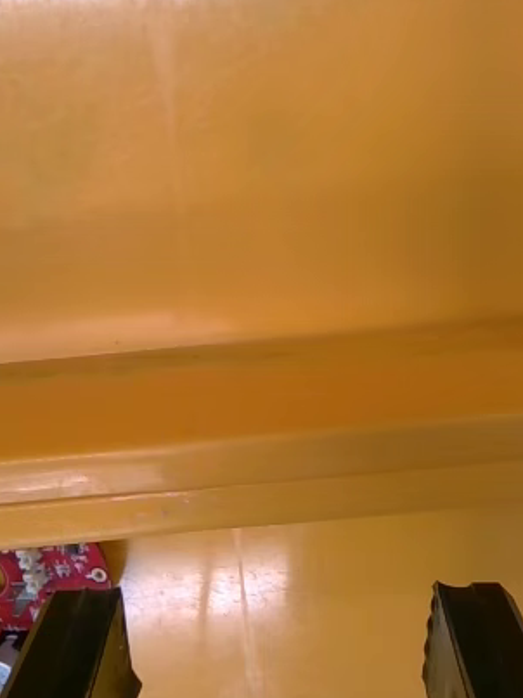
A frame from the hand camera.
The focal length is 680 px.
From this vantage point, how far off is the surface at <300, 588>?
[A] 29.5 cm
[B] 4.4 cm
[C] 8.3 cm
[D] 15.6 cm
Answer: A
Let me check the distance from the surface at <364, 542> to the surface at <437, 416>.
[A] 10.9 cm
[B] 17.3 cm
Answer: A
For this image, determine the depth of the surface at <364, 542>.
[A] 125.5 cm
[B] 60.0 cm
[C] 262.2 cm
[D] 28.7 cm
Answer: D
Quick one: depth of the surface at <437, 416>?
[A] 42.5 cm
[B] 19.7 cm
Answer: B
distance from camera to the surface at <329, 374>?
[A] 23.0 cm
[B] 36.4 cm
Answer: A
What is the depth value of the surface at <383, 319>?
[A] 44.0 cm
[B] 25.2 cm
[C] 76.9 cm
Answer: B
